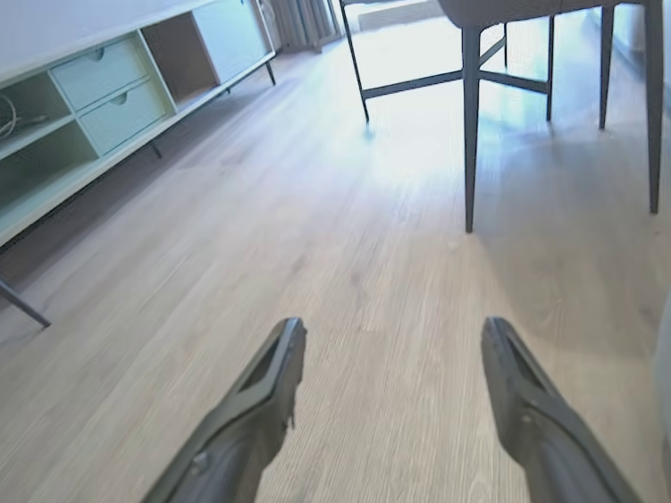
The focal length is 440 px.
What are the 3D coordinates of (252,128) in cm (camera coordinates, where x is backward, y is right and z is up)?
(-219.7, -39.2, 59.1)

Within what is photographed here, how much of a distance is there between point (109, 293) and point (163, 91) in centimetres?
102.8

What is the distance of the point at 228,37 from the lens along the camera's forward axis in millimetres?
2388

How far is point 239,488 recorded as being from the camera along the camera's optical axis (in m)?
0.077

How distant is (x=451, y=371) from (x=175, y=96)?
204.4 cm

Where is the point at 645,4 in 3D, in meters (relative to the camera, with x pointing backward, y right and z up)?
(-0.723, 0.550, 0.441)

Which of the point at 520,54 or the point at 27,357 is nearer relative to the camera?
the point at 27,357

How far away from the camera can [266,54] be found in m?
2.744

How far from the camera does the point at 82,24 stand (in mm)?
2114

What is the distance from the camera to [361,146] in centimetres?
161.5

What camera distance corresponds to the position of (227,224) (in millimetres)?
1394

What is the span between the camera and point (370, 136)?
1.665m

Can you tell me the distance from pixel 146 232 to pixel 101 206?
466 millimetres

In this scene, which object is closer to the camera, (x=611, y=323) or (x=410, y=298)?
(x=611, y=323)

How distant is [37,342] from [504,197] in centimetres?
121.3

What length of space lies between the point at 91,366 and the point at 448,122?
1.290 metres

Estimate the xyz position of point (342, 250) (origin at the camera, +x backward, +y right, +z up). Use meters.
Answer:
(-1.088, 0.020, 0.001)

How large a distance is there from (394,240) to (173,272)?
0.612 meters

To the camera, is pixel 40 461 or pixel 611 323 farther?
pixel 40 461

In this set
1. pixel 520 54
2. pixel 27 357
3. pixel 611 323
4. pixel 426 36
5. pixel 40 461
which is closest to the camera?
pixel 611 323

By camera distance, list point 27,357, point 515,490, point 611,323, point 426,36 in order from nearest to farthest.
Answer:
point 515,490 → point 611,323 → point 27,357 → point 426,36

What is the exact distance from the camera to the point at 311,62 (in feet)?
10.344

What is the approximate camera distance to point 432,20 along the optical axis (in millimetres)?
3262
